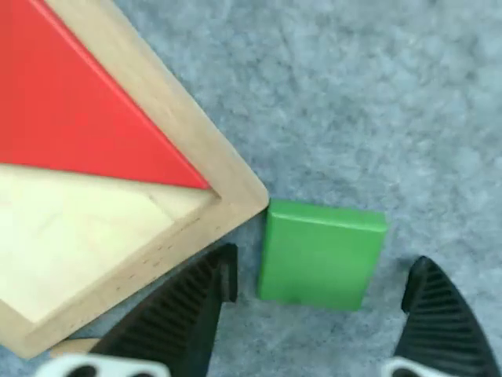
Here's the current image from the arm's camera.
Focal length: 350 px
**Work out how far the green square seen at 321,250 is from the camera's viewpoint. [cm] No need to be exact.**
11 centimeters

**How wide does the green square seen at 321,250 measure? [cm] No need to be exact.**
4 centimeters

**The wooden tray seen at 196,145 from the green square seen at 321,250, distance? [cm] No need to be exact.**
5 centimeters

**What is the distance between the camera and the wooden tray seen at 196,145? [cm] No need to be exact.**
10 centimeters

